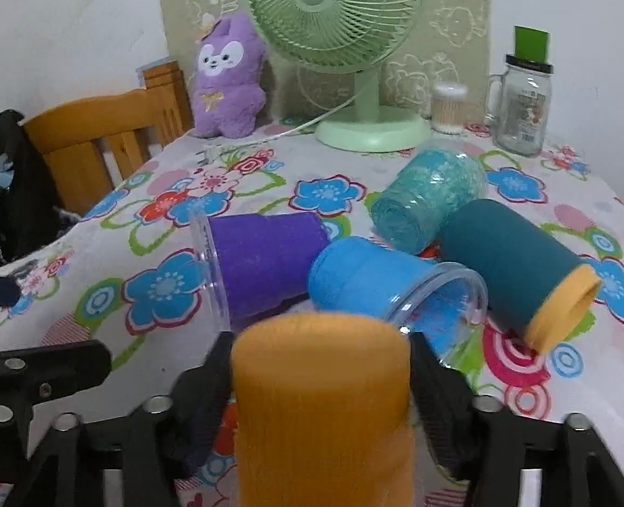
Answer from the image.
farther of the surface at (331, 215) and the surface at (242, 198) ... surface at (242, 198)
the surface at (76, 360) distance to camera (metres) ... 0.093
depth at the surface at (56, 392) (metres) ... 0.078
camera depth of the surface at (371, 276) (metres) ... 0.152
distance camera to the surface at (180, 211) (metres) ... 0.342
